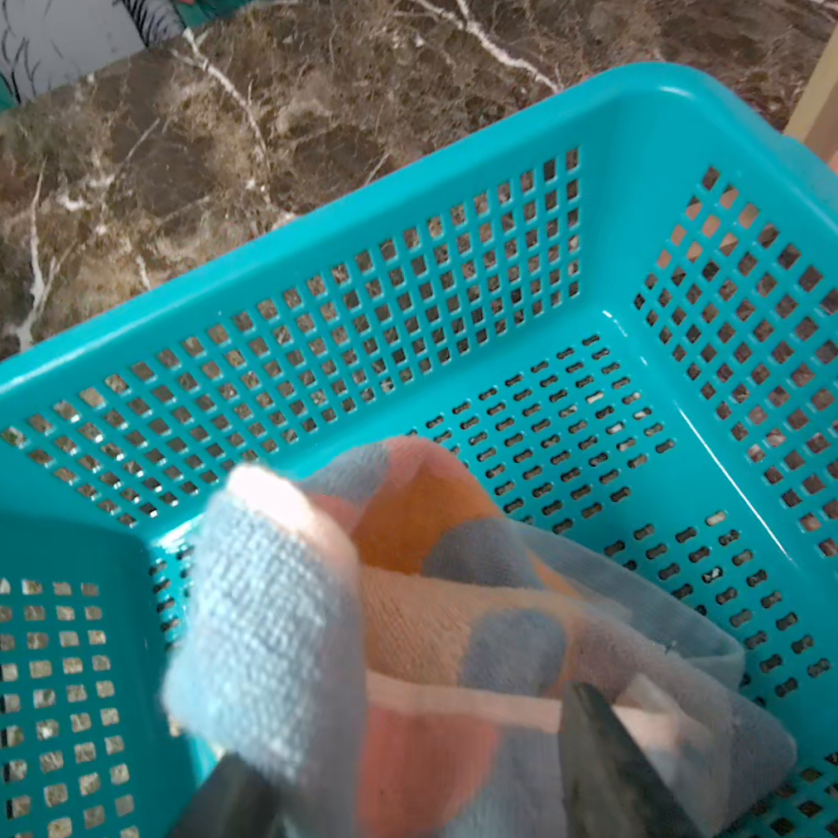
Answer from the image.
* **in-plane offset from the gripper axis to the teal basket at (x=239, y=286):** left by 6.9 cm, up by 3.0 cm
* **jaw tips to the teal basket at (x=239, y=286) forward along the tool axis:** 13.7 cm
